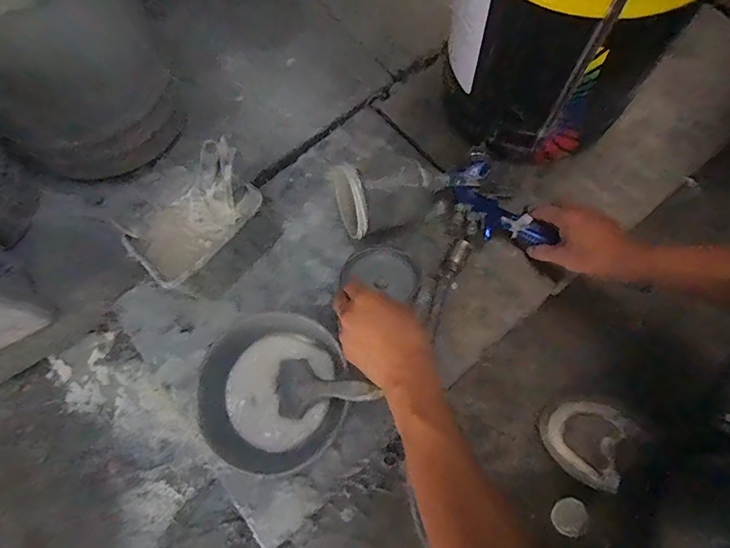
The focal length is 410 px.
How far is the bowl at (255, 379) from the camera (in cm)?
48.1
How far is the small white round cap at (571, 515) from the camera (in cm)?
50.5
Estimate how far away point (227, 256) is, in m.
0.480
